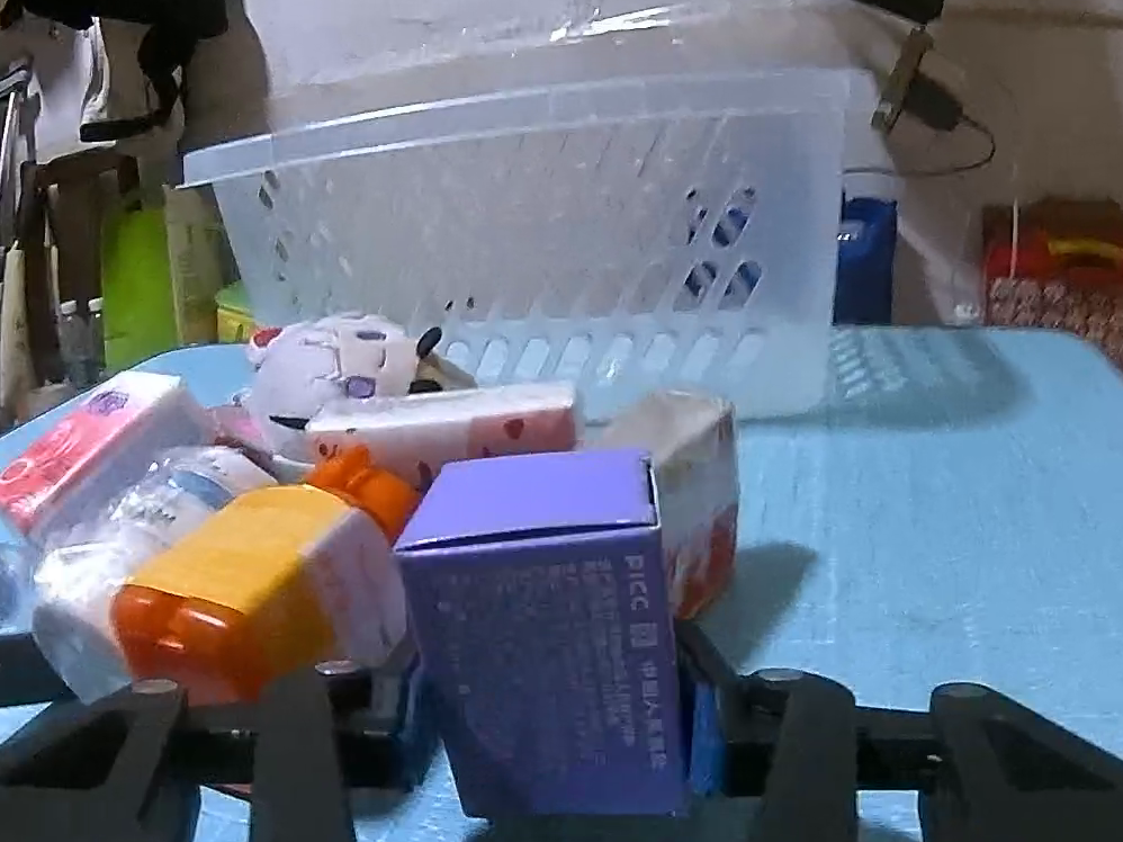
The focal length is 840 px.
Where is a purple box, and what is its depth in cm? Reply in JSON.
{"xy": [551, 630], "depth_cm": 10.9}
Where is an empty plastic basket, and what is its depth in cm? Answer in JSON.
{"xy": [546, 248], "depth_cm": 29.7}
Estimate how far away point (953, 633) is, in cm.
18.2
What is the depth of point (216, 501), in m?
0.198
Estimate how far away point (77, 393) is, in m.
1.352
